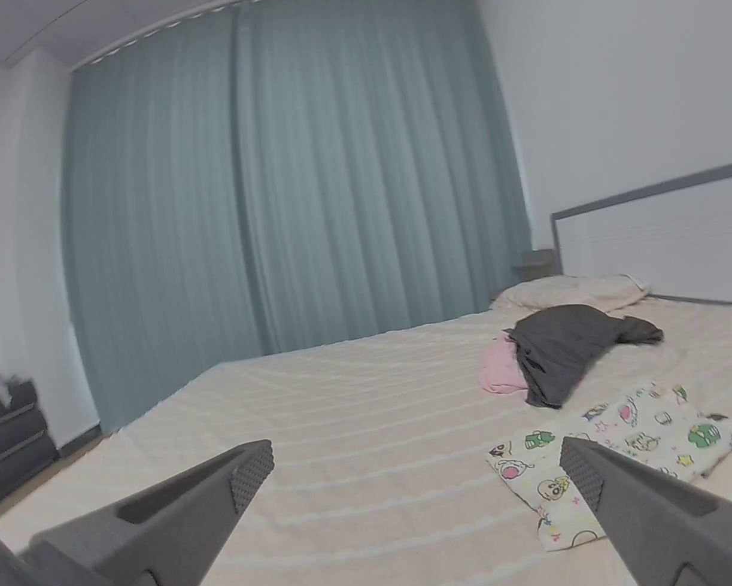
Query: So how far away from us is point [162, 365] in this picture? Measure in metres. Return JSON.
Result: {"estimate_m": 1.800}
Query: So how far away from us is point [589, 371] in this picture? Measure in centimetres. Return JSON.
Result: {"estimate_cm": 57.8}
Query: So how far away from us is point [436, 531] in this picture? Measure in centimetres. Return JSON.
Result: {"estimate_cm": 31.1}
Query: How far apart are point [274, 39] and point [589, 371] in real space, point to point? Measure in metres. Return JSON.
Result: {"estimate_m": 2.518}
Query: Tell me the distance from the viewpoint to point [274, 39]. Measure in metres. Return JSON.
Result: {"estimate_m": 1.745}
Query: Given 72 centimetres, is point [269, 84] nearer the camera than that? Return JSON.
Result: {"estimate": false}
